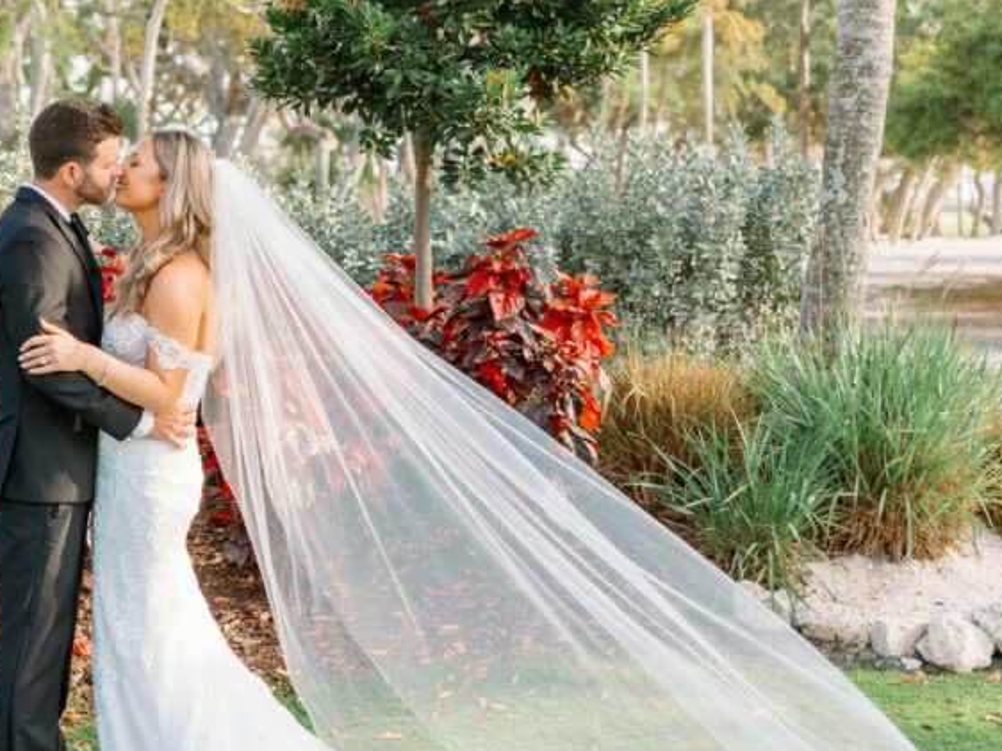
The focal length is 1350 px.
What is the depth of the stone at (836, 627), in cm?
604.3
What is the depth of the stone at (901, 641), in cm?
591.4
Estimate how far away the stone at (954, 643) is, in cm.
581.2
